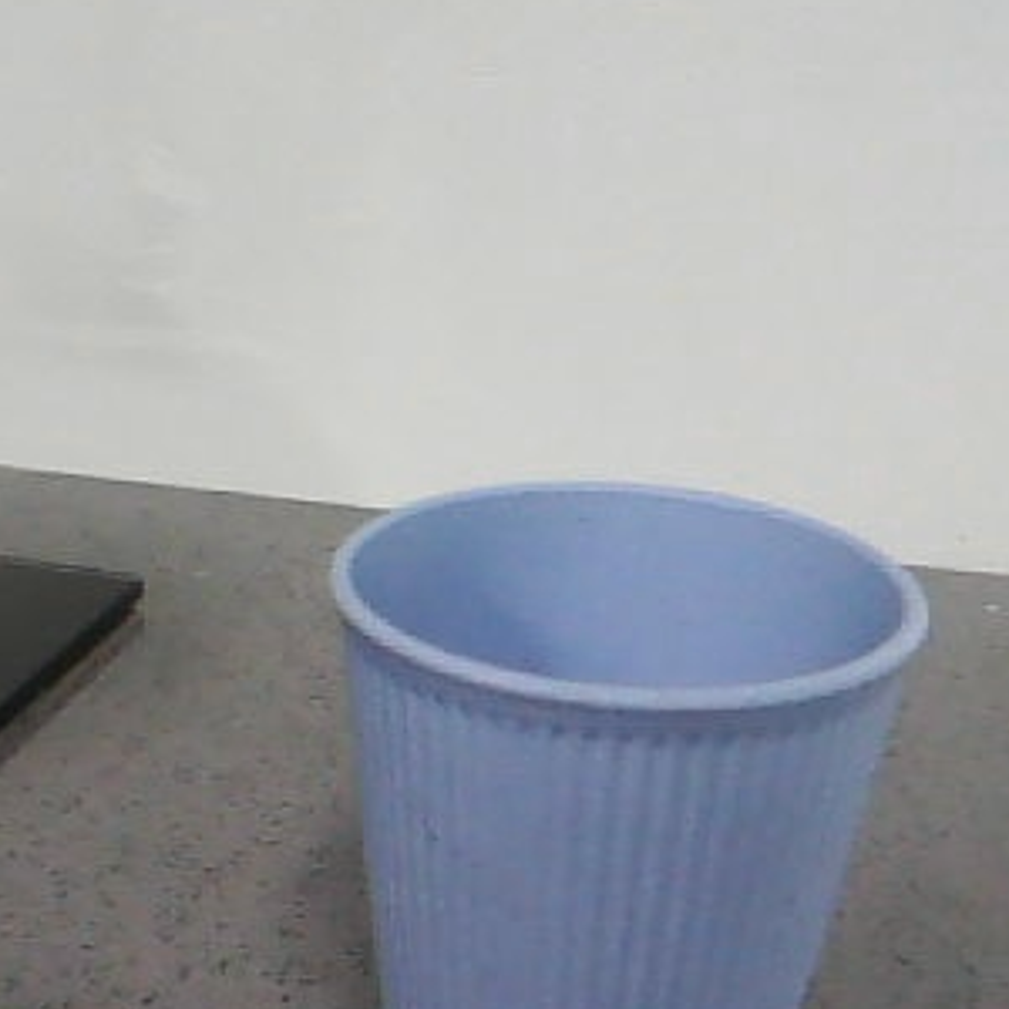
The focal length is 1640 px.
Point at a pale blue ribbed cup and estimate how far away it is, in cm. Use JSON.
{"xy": [627, 691], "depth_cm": 20.1}
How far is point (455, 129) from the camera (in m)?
0.523
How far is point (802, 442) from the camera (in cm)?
53.2
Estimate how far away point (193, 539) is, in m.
0.551
